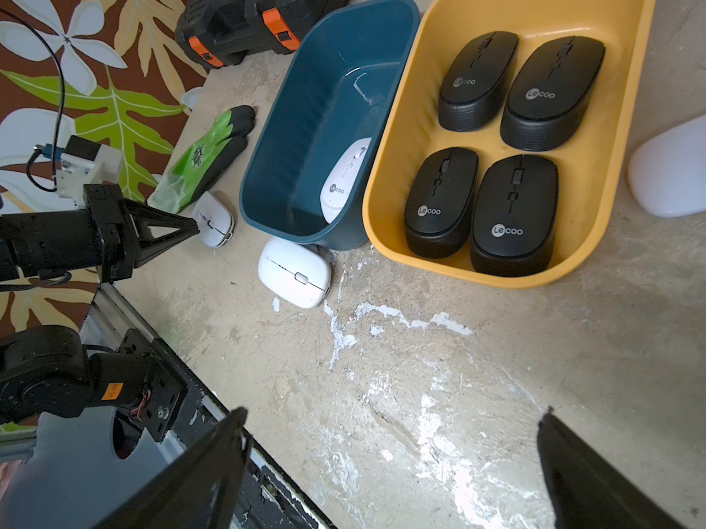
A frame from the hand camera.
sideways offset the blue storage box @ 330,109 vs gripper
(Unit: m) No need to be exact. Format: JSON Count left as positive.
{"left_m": 0.07}

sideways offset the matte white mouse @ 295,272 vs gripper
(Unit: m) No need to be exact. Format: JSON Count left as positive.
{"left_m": 0.10}

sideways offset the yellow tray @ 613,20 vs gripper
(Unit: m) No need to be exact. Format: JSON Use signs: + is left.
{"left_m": -0.18}

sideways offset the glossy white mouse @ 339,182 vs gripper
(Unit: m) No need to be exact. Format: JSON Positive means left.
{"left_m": 0.05}

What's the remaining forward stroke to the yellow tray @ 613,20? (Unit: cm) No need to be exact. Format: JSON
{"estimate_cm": 22}

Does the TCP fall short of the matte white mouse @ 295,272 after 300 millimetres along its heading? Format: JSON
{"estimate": false}

